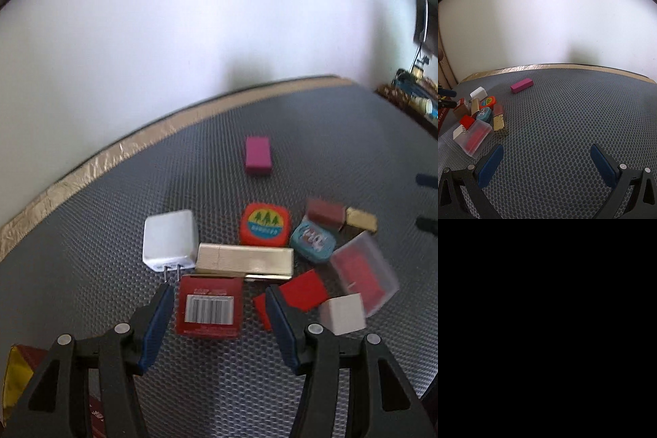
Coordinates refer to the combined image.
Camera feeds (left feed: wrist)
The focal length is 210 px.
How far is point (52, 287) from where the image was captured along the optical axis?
195 mm

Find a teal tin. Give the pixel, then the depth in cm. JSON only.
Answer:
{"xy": [314, 242], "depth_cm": 17.2}

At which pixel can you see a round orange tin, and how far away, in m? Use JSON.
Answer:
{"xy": [264, 224], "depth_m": 0.189}

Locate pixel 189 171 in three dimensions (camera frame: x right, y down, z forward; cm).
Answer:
(-3.8, -6.1, 26.1)

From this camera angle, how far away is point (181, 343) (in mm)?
158

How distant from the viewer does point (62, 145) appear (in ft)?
0.91

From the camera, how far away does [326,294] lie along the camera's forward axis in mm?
149

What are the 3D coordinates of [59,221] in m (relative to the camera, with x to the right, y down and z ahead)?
(-0.242, -0.001, 0.249)

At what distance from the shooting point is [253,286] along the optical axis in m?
0.18

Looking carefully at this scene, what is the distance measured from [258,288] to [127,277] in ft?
0.43

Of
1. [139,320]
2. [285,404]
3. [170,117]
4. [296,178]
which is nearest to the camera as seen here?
[139,320]

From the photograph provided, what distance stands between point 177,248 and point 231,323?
0.264 feet

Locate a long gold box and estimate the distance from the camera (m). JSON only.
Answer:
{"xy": [245, 260], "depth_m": 0.171}

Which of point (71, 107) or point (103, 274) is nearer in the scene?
point (103, 274)

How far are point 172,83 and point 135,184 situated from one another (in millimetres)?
213

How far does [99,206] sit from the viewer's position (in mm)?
251

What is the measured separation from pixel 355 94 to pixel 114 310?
2.121 ft

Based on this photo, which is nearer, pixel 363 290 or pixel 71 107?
pixel 363 290

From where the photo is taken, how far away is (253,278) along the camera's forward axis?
16.9 centimetres

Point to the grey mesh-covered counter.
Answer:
(88,270)

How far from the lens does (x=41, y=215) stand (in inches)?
10.35
